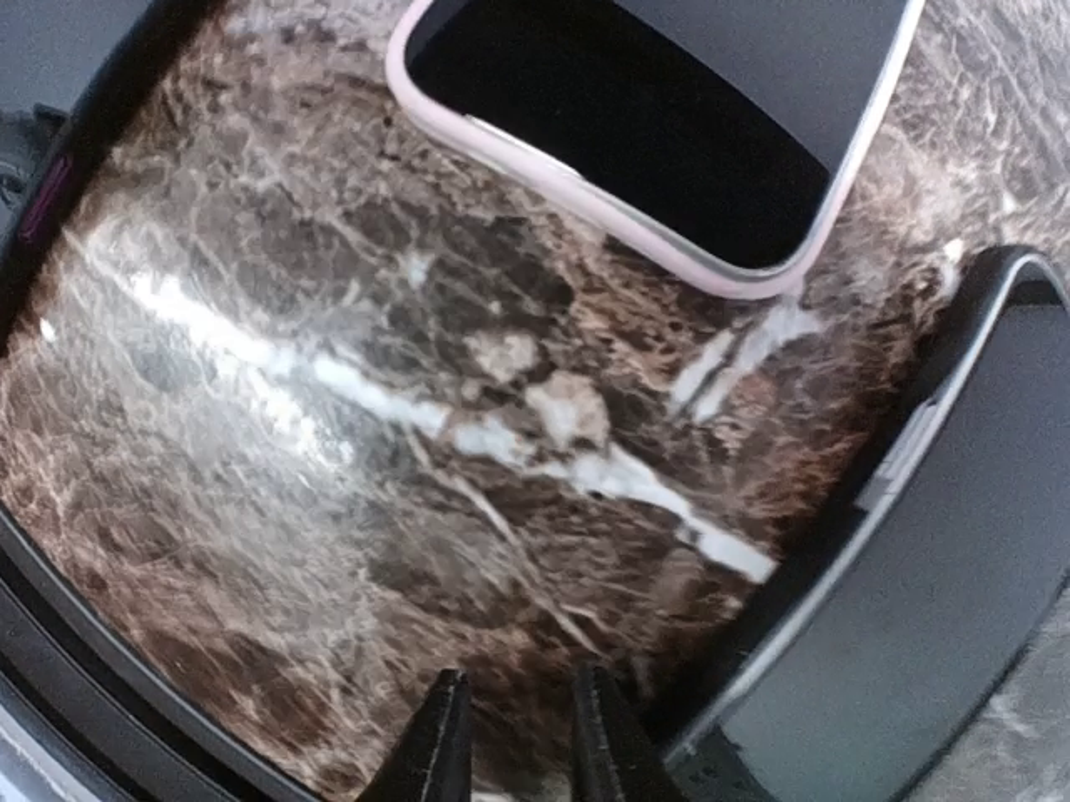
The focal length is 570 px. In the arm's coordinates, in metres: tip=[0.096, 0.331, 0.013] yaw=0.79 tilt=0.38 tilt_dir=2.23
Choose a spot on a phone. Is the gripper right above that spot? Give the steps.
Phone: at (699, 126)
Going straight down, the gripper lands at: (521, 682)
Offset right in the image ~ 0.027 m
Offset up in the image ~ 0.094 m
Image right, in the arm's axes = (cos(yaw), sin(yaw)) = (cos(0.79), sin(0.79)) = (0.704, 0.710)
Image up, in the arm's axes = (-sin(yaw), cos(yaw)) = (-0.710, 0.704)
Move = offset right * image right + offset up * image up = 0.027 * (0.704, 0.710) + 0.094 * (-0.710, 0.704) = (-0.048, 0.085) m
Goal = tip + move = (0.096, 0.331) + (-0.048, 0.085) = (0.048, 0.416) m
Distance to move = sqrt((-0.048)**2 + 0.085**2) = 0.098 m
Lined up (within 0.02 m)? 0.098 >= 0.02, so no
